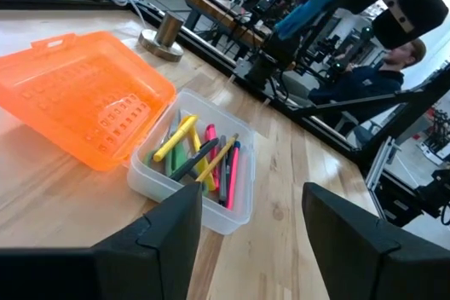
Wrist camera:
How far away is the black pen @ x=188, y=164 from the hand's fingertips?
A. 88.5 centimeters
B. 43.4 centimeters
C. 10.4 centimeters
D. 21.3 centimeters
D
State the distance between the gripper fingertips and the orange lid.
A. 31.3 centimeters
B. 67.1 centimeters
A
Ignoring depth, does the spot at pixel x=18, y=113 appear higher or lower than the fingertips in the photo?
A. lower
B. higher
B
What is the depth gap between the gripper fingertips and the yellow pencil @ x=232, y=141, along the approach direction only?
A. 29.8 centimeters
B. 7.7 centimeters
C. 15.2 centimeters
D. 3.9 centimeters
A
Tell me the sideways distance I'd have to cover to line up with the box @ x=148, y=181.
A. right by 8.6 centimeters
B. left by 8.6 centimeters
B
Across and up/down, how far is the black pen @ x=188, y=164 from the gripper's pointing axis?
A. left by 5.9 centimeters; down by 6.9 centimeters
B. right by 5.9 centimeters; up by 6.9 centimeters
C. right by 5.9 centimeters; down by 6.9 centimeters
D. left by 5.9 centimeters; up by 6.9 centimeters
A
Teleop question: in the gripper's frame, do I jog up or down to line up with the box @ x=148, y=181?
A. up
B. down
B
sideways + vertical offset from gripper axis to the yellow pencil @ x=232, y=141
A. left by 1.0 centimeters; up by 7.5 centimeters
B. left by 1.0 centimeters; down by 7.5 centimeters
B
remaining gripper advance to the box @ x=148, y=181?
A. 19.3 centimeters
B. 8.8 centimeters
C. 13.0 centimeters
C
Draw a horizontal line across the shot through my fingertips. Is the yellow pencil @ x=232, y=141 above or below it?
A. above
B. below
A
